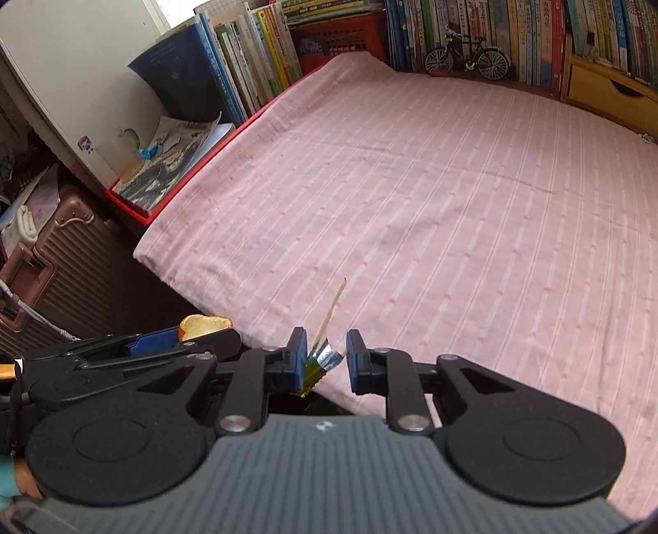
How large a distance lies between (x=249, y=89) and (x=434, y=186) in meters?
0.42

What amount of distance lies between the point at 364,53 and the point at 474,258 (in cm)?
49.5

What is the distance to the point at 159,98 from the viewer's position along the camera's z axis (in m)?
0.52

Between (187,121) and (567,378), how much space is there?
71.7cm

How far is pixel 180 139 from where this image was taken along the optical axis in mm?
513

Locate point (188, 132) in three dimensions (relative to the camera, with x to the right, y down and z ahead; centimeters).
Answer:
(-26.9, -25.8, 51.9)

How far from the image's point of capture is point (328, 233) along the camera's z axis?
1.095 ft

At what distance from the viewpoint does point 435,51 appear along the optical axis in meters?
0.45

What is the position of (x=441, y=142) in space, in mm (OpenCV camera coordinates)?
(154, -162, 369)

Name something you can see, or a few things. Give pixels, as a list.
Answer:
- brown suitcase (54, 263)

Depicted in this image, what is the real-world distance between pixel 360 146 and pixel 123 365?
1.265 ft

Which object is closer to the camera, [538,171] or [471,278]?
[471,278]

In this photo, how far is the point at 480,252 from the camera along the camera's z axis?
10.59 inches

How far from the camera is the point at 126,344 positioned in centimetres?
17.7

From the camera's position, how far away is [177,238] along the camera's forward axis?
15.30 inches

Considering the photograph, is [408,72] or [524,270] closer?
[524,270]

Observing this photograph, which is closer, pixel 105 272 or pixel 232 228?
pixel 232 228

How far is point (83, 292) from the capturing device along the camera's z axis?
1.696 ft
